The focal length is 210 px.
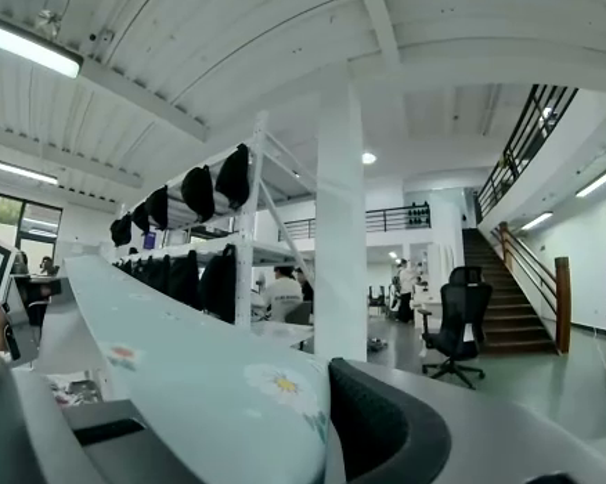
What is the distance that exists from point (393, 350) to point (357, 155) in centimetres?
270.4

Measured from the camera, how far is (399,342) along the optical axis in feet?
9.75

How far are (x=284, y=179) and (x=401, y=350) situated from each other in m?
2.79

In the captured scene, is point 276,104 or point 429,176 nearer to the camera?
point 276,104

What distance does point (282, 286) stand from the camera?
7.716 ft

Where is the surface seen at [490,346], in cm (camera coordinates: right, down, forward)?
(240.0, 134.8, 186.9)

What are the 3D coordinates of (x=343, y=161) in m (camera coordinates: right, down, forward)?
(0.223, -0.465, 1.143)

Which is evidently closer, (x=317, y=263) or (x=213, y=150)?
(x=317, y=263)

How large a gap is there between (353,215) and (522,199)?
376.7 cm

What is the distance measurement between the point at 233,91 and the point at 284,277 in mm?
1983

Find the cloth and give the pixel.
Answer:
(173, 358)

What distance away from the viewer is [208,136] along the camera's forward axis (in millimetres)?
2023

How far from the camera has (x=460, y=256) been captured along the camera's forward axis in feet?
7.30

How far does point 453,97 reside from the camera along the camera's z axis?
3.38m

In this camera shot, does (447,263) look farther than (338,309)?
Yes

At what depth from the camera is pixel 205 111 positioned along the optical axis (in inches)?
72.27

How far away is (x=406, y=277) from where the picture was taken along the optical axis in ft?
15.15

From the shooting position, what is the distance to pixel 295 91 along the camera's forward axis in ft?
4.88
